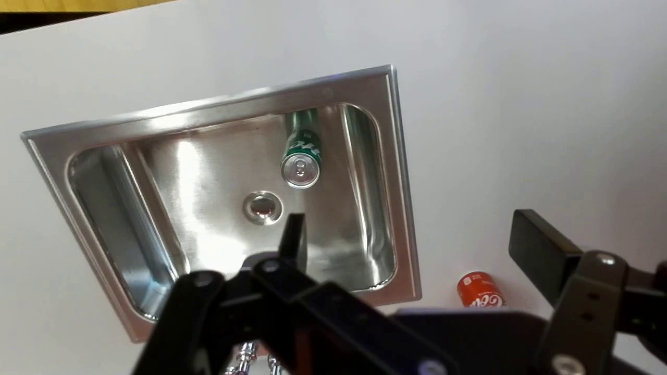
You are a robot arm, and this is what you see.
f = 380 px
Could you tell me whether the drain @ (262, 206) would fit into a gap 40mm wide? No
Length of the straight line joining the drain @ (262, 206) and the can @ (480, 295)? (in mm) 371mm
Say the depth of the can @ (480, 295). (in mm) 572mm
